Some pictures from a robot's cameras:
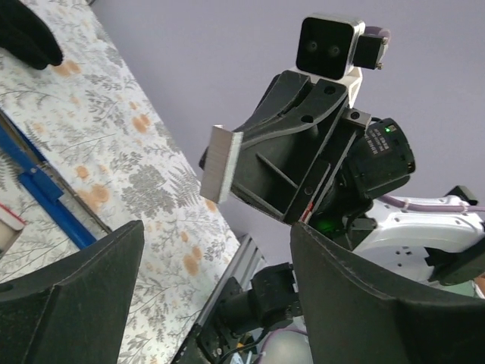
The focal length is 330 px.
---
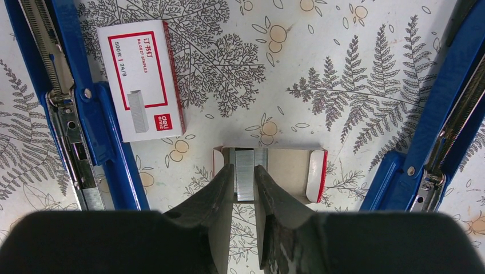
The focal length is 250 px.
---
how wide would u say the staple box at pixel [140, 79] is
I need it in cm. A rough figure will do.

Approximately 4 cm

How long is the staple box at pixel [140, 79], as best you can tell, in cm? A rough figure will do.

Approximately 7 cm

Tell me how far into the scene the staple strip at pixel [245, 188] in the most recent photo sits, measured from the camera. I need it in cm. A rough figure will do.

Approximately 17 cm

